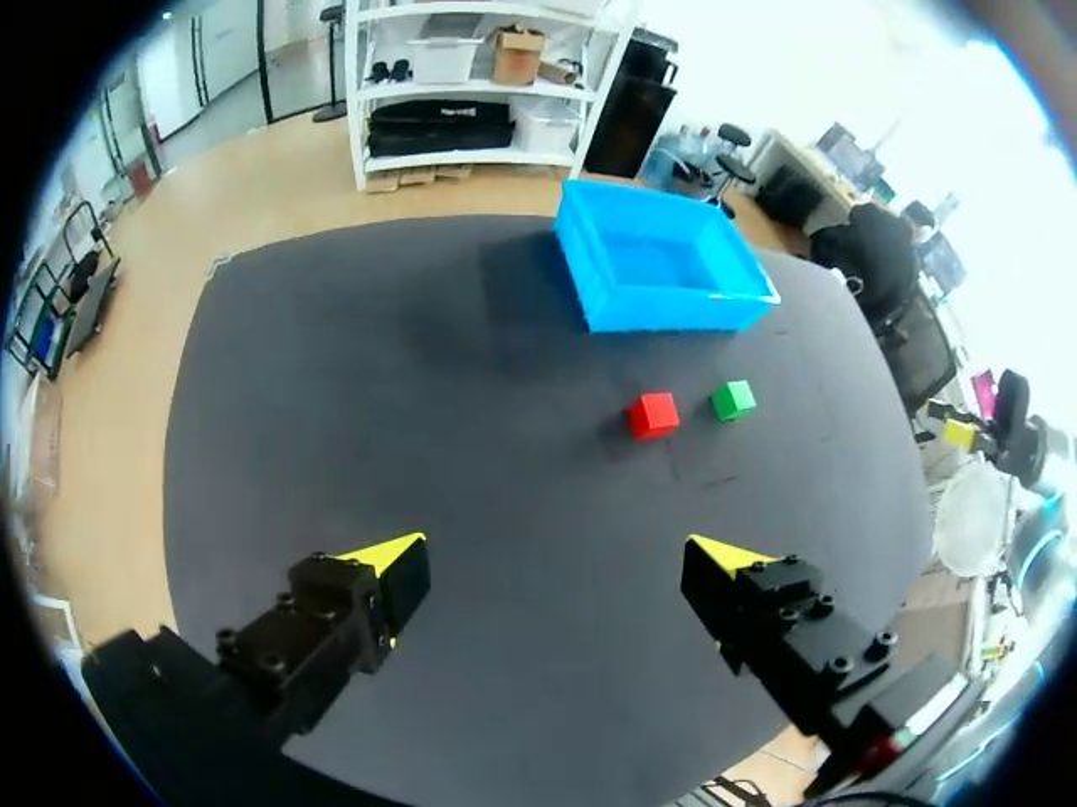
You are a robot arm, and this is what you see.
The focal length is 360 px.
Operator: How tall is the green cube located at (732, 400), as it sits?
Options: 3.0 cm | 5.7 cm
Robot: 3.0 cm
